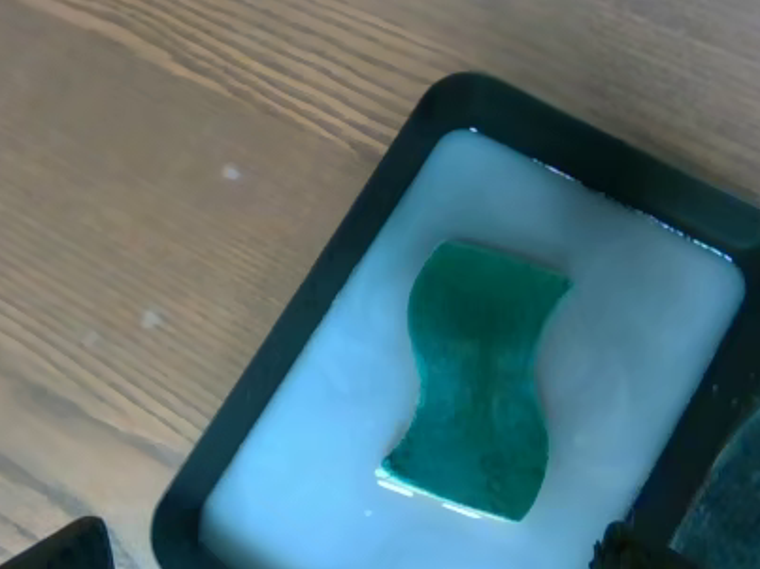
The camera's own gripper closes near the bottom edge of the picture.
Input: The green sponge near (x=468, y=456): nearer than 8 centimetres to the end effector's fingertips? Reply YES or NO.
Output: NO.
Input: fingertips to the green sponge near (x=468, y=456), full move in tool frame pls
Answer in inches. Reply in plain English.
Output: In the end effector's own frame, reaching the green sponge near (x=468, y=456) takes a move of 1.9 inches right, 3.5 inches down and 5.6 inches forward.
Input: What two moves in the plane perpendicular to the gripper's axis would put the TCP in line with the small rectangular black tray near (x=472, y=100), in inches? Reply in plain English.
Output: The alignment correction needed for the small rectangular black tray near (x=472, y=100) in the gripper's frame is 2.2 inches right and 1.7 inches up.
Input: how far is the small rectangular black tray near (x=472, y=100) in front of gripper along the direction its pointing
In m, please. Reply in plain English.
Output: Along where the gripper points, the separation between its tips and the small rectangular black tray near (x=472, y=100) is 0.245 metres.
